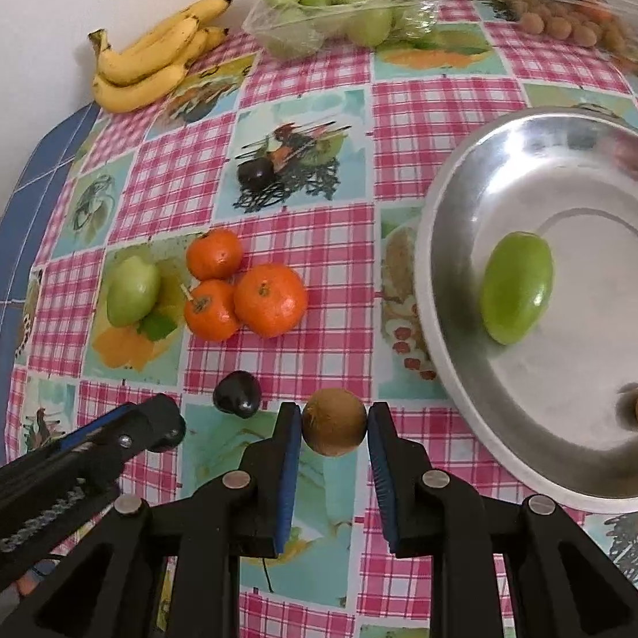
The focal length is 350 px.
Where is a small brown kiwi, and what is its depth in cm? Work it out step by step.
Location: (333, 414)
Opposite edges: (334, 387), (334, 456)
Size in the image = 456 - 387 = 69 px
Real size ≈ 2.5 cm
Distance = focal length · real size / size in the image = 350 · 2.5 / 69 = 12.7 cm
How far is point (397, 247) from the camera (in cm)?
19.7
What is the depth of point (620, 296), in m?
0.153
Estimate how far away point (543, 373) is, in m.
0.157
